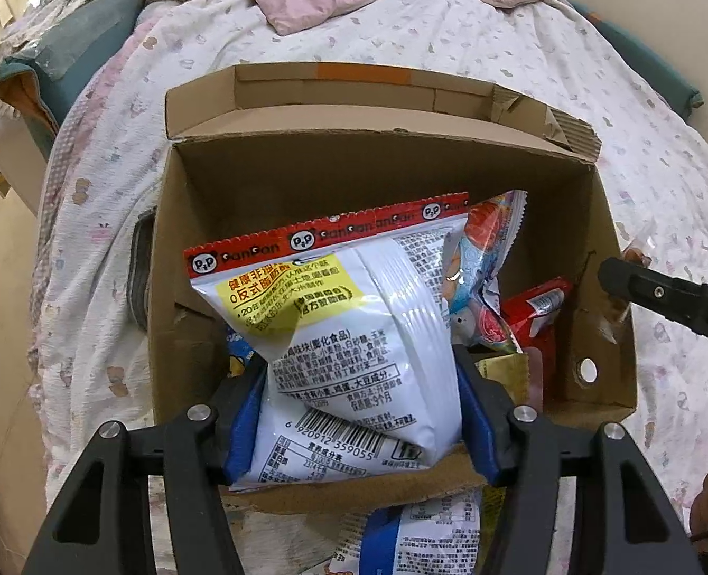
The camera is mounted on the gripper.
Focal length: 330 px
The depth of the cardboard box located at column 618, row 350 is 16.8 cm.
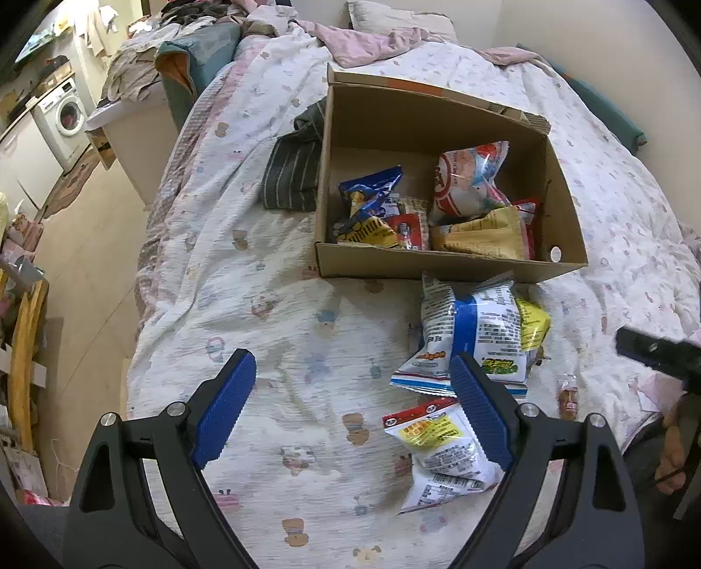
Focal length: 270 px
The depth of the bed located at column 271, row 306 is 23.8 cm.
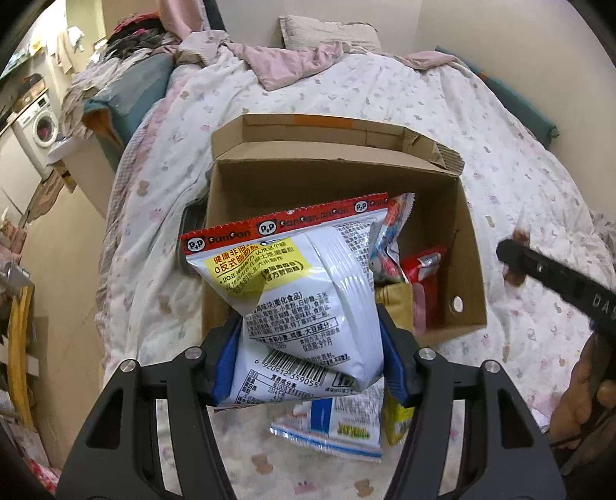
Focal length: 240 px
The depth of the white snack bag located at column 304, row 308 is 7.5 cm.
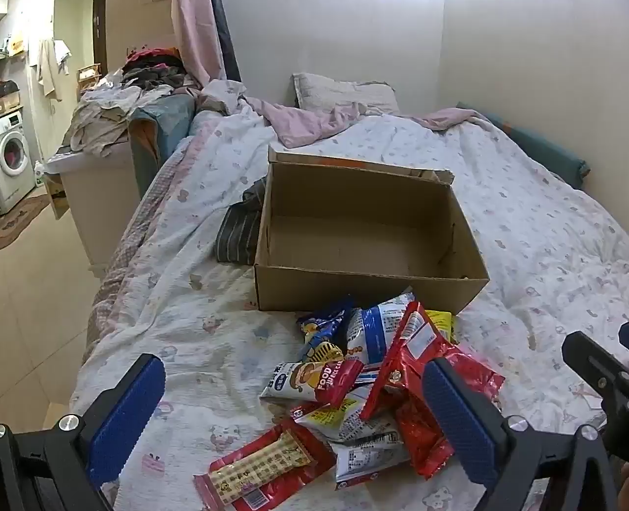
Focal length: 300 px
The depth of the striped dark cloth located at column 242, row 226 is 45.3 cm.
